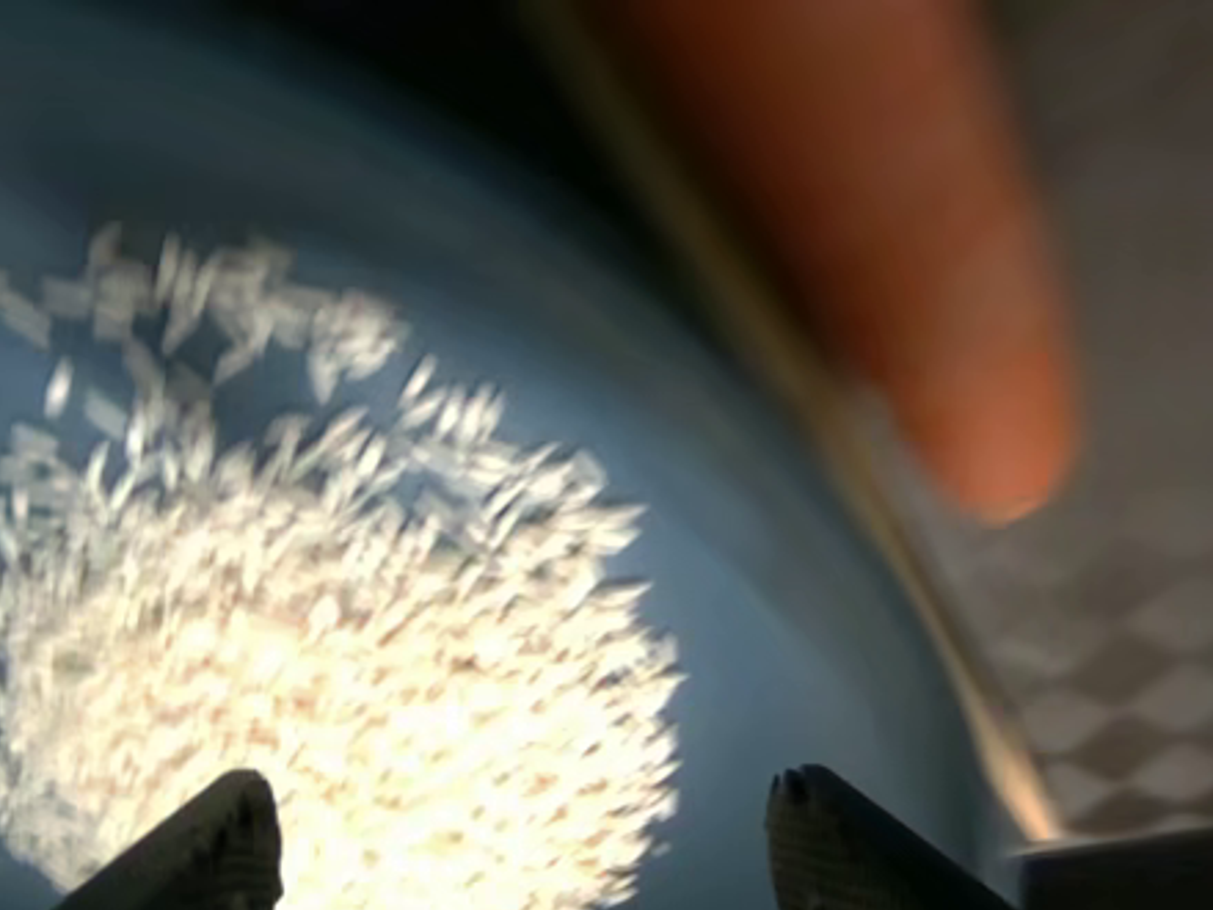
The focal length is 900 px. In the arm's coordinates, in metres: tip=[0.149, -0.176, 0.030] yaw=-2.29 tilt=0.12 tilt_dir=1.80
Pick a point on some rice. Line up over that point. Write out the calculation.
Rice: pixel (271, 663)
Where the gripper would land: (536, 606)
Gap right in the picture ≈ -0.039 m
Gap up in the picture ≈ -0.012 m
Picture right, in the arm's axes = (cos(yaw), sin(yaw)) = (cos(-2.29), sin(-2.29)) = (-0.659, -0.752)
Picture up, in the arm's axes = (-sin(yaw), cos(yaw)) = (0.752, -0.659)
Move = gap right × picture right + gap up × picture up = -0.039 × (-0.659, -0.752) + (-0.012) × (0.752, -0.659) = (0.017, 0.037) m
New position = tip + move = (0.149, -0.176) + (0.017, 0.037) = (0.166, -0.139) m
Distance to move = √(0.017² + 0.037²) = 0.041 m
Lined up before the move (within 0.02 m)? 0.041 ≥ 0.02, so no
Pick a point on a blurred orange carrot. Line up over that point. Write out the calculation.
Blurred orange carrot: pixel (880, 249)
Where the gripper would land: (536, 606)
Gap right in the picture ≈ 0.037 m
Gap up in the picture ≈ 0.051 m
Picture right, in the arm's axes = (cos(yaw), sin(yaw)) = (cos(-2.29), sin(-2.29)) = (-0.659, -0.752)
Picture up, in the arm's axes = (-sin(yaw), cos(yaw)) = (0.752, -0.659)
Move = gap right × picture right + gap up × picture up = 0.037 × (-0.659, -0.752) + 0.051 × (0.752, -0.659) = (0.014, -0.061) m
New position = tip + move = (0.149, -0.176) + (0.014, -0.061) = (0.163, -0.237) m
Distance to move = √(0.014² + (-0.061)²) = 0.063 m
Lined up before the move (within 0.02 m)? 0.063 ≥ 0.02, so no
